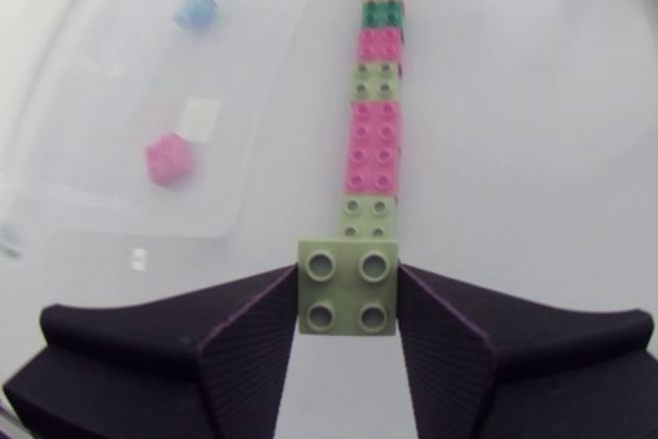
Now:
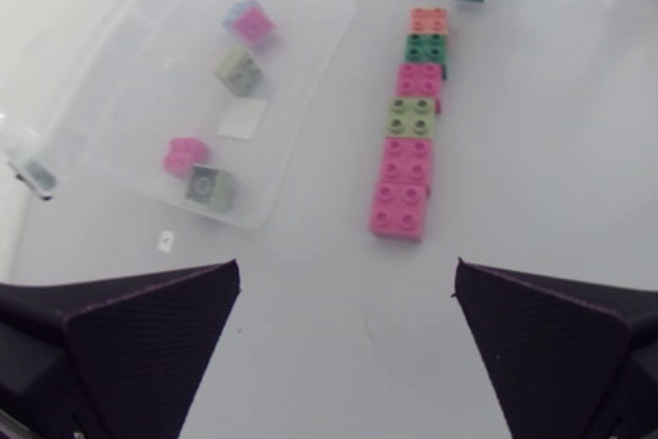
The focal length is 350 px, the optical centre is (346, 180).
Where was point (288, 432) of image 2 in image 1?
[296, 433]
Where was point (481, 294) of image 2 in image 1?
on the gripper
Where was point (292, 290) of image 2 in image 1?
hidden
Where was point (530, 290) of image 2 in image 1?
on the gripper
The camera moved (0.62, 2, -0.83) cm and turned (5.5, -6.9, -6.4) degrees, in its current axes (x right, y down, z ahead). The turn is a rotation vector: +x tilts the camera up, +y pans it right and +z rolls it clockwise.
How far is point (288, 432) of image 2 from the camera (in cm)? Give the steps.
Match in image 1: (296, 433)
Lens distortion: too large to triangulate
Depth ~ 19.1 cm
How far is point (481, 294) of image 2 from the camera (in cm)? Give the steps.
Match in image 1: it moves with the camera, so can't triangulate
Depth ~ 8.9 cm
